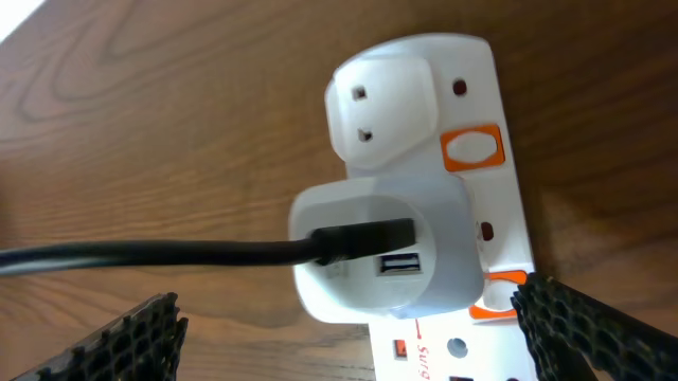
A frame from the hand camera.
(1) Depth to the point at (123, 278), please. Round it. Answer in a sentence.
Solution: Looking through the camera, the point at (123, 278) is about 28 centimetres away.
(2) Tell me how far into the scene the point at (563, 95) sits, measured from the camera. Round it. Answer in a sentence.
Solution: The point at (563, 95) is at a depth of 13 centimetres.
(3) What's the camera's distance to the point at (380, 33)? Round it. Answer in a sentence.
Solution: The estimated depth of the point at (380, 33) from the camera is 17 centimetres.
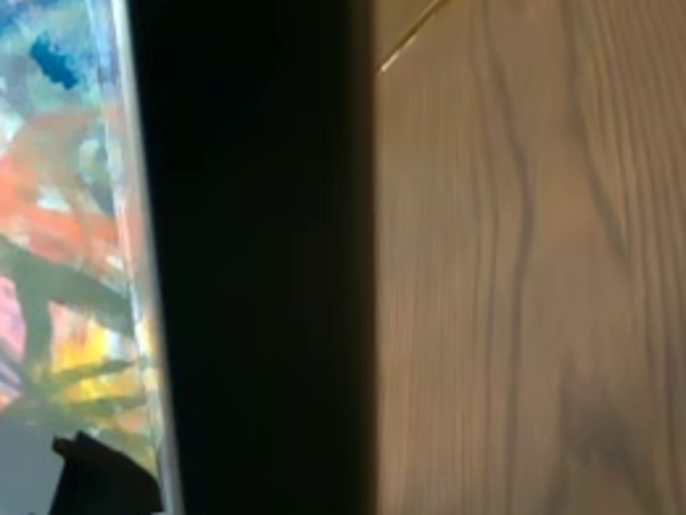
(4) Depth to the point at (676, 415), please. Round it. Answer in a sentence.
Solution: Looking through the camera, the point at (676, 415) is about 35 centimetres away.
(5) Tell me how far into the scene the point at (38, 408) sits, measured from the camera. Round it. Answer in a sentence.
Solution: The point at (38, 408) is at a depth of 136 centimetres.
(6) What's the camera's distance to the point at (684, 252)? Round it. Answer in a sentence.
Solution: The estimated depth of the point at (684, 252) from the camera is 39 centimetres.
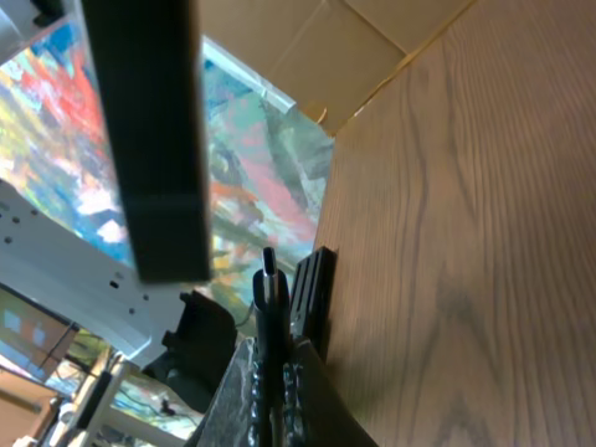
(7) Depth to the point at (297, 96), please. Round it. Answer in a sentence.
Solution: Looking through the camera, the point at (297, 96) is about 81 centimetres away.
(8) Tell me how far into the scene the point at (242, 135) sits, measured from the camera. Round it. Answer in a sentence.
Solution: The point at (242, 135) is at a depth of 92 centimetres.
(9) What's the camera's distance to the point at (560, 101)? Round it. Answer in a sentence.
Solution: The estimated depth of the point at (560, 101) from the camera is 36 centimetres.
